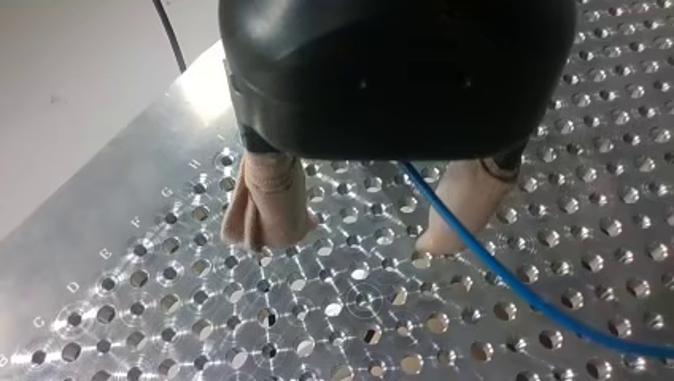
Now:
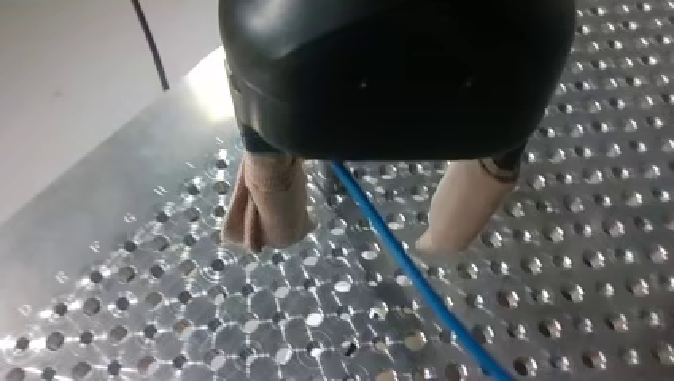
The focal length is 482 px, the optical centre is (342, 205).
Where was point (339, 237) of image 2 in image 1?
[352, 225]
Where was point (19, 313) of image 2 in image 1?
[33, 326]
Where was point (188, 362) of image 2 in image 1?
[209, 362]
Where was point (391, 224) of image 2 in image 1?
[404, 208]
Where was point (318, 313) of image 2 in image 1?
[337, 303]
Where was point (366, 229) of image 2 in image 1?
[378, 215]
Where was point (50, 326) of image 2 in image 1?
[65, 337]
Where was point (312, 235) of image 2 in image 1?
[324, 225]
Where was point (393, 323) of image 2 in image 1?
[414, 306]
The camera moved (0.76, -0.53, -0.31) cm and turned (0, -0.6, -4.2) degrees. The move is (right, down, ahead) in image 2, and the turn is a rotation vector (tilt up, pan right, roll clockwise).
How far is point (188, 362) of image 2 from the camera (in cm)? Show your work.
Same point in image 1: (209, 362)
Lens distortion: small
Corrected for the turn = (209, 362) rotated by (0, 0.6, 4.2) degrees = (203, 352)
Disparity in x = 203 − 188 = 15 px
Pixels from centre = 203 − 342 = -139 px
Depth = (focal length × move right − pixels from centre × move ahead) / disparity = (482 × 0.76 − (-139) × (-0.31)) / 15 = (366.32 − 43.09) / 15 = 323.23 / 15 = 21.5 cm
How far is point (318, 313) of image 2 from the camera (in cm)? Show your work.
Same point in image 1: (337, 303)
Lens distortion: small
Corrected for the turn = (337, 303) rotated by (0, 0.6, 4.2) degrees = (335, 303)
Disparity in x = 335 − 318 = 17 px
Pixels from centre = 335 − 342 = -7 px
Depth = (focal length × move right − pixels from centre × move ahead) / disparity = (482 × 0.76 − (-7) × (-0.31)) / 17 = (366.32 − 2.17) / 17 = 364.15 / 17 = 21.4 cm
